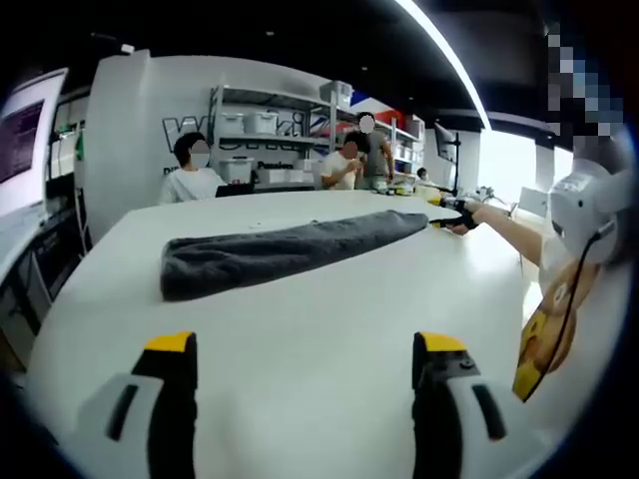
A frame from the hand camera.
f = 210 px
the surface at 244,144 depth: 2.36 m
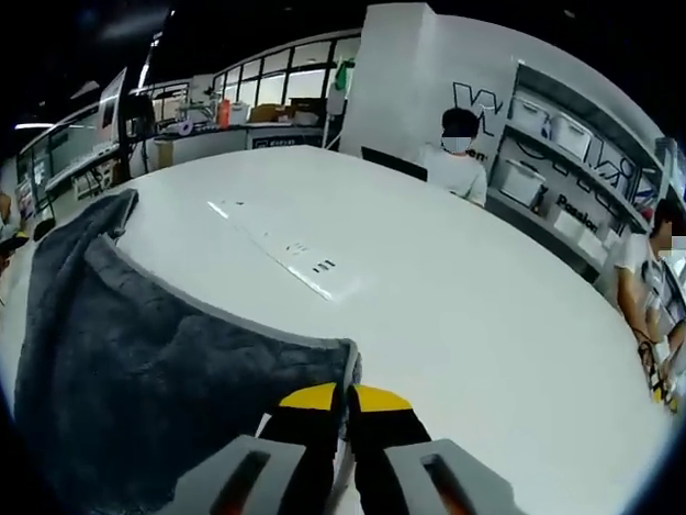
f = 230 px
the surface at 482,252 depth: 0.36 m
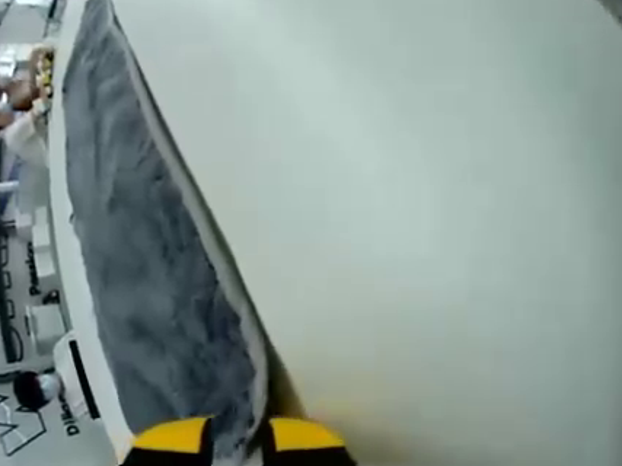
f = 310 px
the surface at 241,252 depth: 0.14 m
